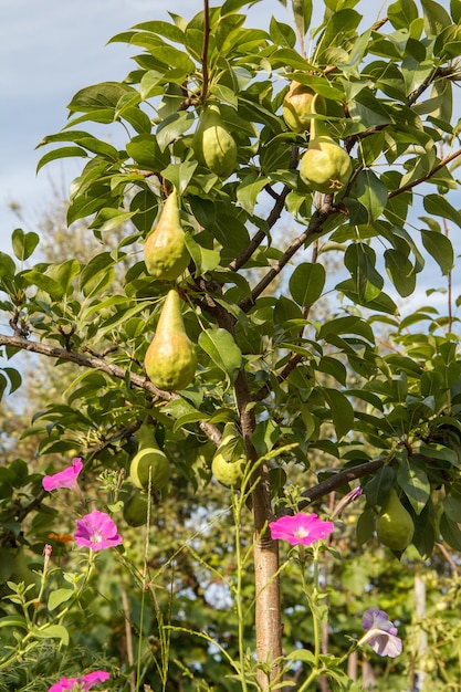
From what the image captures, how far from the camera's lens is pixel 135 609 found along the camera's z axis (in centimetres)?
383

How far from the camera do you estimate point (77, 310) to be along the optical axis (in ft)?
6.13

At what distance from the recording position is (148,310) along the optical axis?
179cm

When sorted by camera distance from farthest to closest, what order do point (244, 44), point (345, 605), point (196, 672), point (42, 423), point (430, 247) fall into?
point (345, 605) > point (196, 672) > point (42, 423) > point (430, 247) > point (244, 44)

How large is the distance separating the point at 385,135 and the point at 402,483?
2.17ft

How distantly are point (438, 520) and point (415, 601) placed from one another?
2.52 metres

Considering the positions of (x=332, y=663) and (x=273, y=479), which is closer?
(x=332, y=663)

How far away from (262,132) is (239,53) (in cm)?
17

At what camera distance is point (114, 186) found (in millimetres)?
1286

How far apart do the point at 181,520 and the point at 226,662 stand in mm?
1804

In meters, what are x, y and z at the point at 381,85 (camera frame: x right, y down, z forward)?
(0.25, -0.43, 1.34)

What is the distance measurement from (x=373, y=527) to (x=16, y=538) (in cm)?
88

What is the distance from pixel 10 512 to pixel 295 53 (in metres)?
1.41

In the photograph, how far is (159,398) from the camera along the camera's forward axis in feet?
5.74

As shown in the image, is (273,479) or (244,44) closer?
(244,44)

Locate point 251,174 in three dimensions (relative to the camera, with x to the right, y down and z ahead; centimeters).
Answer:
(4, -29, 139)

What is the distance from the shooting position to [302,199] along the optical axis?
1.48 meters

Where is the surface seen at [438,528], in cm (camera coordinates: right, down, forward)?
(52, 46, 207)

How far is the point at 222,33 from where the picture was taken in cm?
124

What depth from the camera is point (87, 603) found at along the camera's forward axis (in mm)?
1827

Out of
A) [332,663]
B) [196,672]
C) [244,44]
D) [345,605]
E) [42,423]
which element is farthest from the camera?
[345,605]

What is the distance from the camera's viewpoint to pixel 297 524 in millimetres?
1149

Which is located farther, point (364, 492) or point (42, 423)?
point (42, 423)
